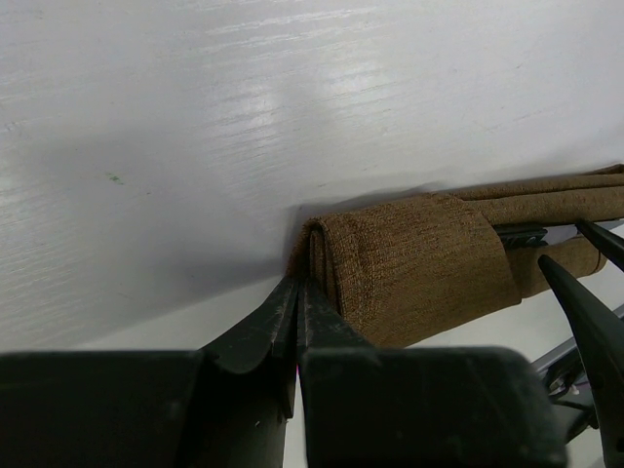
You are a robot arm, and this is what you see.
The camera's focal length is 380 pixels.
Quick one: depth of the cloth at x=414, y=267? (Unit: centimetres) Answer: 15.7
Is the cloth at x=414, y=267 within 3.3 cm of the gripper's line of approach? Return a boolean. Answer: false
